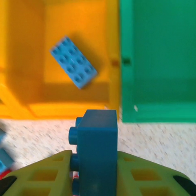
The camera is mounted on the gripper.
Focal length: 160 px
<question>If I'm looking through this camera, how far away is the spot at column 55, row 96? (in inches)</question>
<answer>That's 8.9 in.</answer>
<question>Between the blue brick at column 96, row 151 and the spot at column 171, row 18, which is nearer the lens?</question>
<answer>The blue brick at column 96, row 151, by the look of it.</answer>
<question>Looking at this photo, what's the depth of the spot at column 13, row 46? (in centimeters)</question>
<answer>About 16.9 cm.</answer>
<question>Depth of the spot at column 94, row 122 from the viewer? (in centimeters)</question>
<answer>Somewhere near 8.1 cm.</answer>
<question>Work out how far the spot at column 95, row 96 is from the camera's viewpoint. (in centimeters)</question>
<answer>Its depth is about 21.7 cm.</answer>
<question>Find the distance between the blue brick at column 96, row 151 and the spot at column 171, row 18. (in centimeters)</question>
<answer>I get 20.2 cm.</answer>
